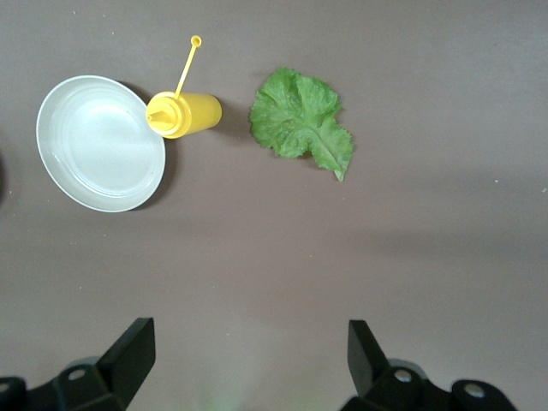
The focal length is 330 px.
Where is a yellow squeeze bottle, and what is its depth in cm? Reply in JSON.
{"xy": [177, 115], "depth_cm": 33.0}
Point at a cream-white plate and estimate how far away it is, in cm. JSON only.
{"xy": [101, 153], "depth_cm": 50.4}
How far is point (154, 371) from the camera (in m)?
0.634
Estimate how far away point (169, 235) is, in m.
0.539
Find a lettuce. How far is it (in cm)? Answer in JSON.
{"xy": [295, 107], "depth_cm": 44.1}
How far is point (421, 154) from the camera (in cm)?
45.6
